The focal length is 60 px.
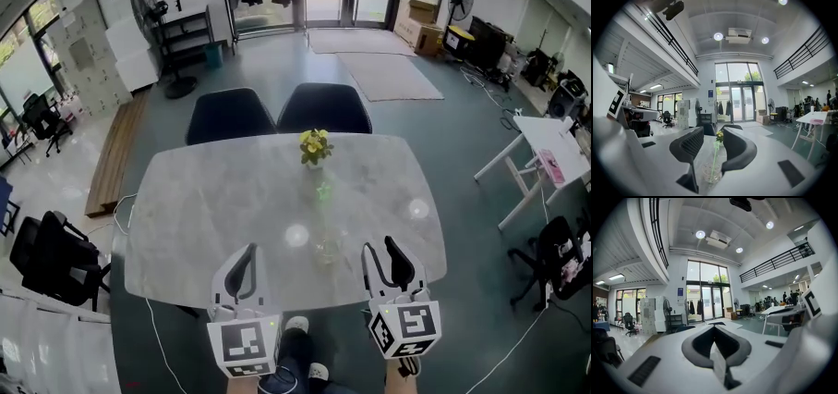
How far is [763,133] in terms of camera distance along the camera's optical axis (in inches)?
63.62

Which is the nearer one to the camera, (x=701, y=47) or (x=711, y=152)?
(x=711, y=152)

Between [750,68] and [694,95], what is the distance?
455.3 cm

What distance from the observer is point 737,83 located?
11.738 ft

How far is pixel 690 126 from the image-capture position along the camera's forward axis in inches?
115.79

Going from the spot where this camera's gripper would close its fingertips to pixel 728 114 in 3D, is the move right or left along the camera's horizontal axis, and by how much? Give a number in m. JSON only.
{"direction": "right", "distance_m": 0.744}

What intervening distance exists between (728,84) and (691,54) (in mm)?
3084

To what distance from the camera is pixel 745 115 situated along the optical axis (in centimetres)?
333.1

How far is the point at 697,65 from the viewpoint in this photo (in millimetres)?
3921

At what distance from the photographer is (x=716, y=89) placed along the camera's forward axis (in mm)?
3722

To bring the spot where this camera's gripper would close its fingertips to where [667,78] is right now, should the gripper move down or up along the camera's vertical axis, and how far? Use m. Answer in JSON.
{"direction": "up", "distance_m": 1.116}

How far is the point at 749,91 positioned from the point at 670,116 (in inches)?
218.27

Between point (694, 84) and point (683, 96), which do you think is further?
point (683, 96)

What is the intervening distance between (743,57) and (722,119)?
4736 mm

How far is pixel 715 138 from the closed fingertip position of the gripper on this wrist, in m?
0.674

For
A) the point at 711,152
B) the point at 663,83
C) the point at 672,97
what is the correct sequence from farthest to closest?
1. the point at 672,97
2. the point at 663,83
3. the point at 711,152

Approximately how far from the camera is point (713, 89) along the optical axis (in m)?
3.515

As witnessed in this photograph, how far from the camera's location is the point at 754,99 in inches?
133.04

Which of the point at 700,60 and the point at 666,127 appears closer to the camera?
the point at 666,127

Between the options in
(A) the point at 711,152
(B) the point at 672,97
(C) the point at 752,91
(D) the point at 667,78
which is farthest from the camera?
(B) the point at 672,97

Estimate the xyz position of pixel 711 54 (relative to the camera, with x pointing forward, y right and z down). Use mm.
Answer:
(3401, -187, -3075)

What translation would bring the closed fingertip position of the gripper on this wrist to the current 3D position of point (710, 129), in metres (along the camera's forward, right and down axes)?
(0.781, -0.056, 0.438)

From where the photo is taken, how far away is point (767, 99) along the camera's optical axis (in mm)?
3089

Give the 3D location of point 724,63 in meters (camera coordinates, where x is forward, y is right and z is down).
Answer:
(3.955, 0.779, -2.695)

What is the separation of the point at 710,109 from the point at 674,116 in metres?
3.045

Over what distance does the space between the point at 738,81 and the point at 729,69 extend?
116.8 cm

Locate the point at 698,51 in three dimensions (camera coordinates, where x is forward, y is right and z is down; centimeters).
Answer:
(356.4, -115.2, -356.3)
